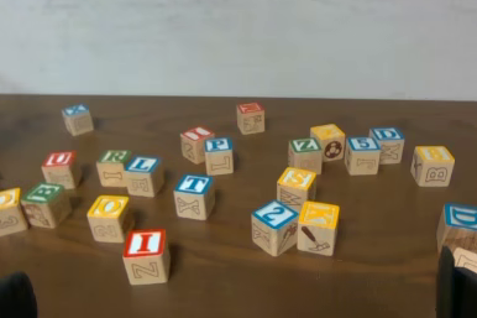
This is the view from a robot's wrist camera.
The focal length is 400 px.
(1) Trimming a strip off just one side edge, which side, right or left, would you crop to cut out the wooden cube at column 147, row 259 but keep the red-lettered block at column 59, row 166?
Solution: Right
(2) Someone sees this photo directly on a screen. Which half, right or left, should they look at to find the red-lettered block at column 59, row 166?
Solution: Left
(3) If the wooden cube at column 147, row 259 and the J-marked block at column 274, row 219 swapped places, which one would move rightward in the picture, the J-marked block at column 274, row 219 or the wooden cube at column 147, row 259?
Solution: The wooden cube
